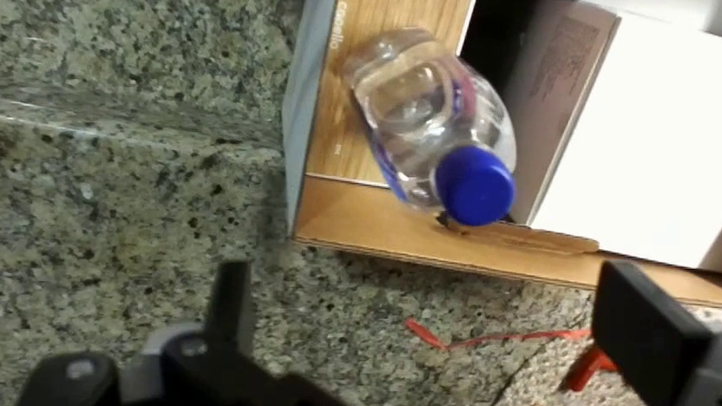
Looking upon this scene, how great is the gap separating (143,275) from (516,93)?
328mm

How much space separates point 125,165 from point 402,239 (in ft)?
0.75

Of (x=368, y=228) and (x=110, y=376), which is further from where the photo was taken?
(x=368, y=228)

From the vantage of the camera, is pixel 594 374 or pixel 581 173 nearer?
pixel 581 173

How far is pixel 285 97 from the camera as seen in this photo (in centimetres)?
57.0

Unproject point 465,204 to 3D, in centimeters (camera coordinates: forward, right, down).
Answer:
(26.6, 4.2, 0.1)

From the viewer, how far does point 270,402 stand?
0.297ft

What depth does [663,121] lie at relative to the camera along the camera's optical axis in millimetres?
406

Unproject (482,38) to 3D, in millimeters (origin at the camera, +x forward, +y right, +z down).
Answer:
(496, 91, -124)

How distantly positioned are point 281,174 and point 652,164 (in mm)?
258

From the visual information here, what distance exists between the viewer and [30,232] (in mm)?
489

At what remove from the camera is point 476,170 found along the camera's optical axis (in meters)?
0.26

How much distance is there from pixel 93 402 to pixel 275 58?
0.51m

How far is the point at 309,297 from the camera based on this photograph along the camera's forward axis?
553mm

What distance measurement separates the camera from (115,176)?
48.0 cm

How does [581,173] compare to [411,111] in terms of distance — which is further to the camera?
[581,173]

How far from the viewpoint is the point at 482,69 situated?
20.16 inches

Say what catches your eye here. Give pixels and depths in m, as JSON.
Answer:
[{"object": "granite bench", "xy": [9, 258], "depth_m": 0.496}]
